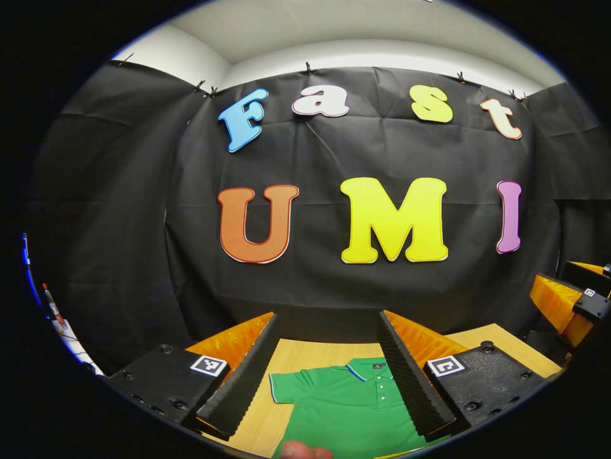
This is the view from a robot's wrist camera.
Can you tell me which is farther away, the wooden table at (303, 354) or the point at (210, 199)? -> point at (210, 199)
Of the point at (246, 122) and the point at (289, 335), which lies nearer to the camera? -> point at (289, 335)
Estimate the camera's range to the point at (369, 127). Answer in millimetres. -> 616
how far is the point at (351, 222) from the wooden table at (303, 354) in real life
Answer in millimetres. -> 492
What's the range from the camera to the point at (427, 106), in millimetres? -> 570
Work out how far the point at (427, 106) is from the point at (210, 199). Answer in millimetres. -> 958
